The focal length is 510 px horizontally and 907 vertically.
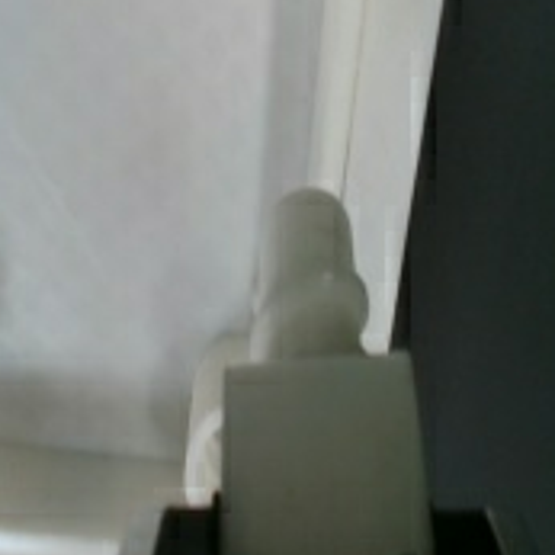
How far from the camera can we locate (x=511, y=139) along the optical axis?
179 millimetres

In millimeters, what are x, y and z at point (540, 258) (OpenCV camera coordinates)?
(101, -4, 193)

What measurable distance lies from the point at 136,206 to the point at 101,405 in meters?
0.05

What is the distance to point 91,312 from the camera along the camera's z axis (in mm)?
181

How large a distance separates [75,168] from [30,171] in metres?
0.01

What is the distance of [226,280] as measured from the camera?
0.594 ft

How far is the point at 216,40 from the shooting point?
159mm

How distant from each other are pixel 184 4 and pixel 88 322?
73 mm

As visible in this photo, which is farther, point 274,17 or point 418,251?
point 418,251

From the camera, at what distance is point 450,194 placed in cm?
18.3

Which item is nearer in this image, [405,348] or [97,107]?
[97,107]

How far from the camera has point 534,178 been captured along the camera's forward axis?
0.18 m

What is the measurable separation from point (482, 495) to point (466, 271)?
65 millimetres

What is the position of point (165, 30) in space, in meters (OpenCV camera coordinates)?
(-0.035, -0.043, 0.157)

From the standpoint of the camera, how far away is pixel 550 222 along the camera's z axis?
0.19m

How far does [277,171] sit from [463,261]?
0.07m

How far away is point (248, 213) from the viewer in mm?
175

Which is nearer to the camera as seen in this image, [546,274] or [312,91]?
[312,91]

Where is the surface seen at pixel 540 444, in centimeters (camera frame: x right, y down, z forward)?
(11.3, 4.0, 21.6)

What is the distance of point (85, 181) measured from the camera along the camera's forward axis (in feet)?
0.55

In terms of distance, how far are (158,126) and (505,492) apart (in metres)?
0.17
